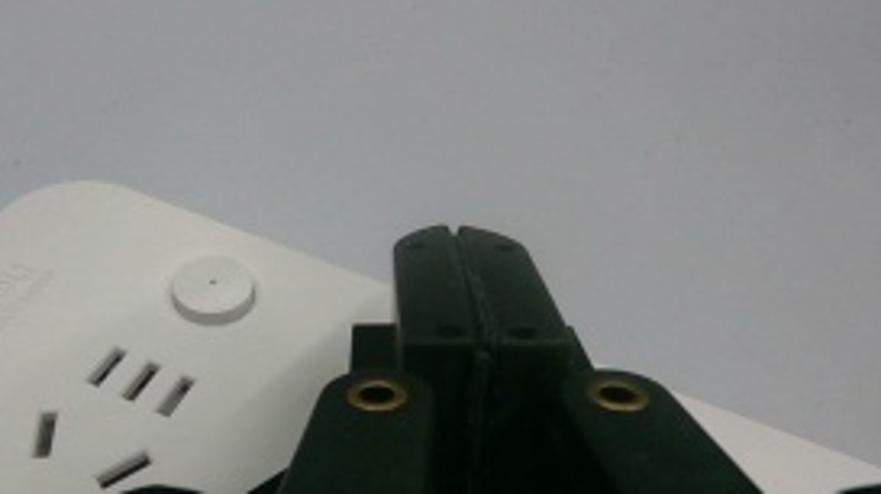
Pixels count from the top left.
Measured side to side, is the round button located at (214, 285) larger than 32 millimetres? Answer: No
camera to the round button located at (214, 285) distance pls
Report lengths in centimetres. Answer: It's about 12.5 centimetres away.
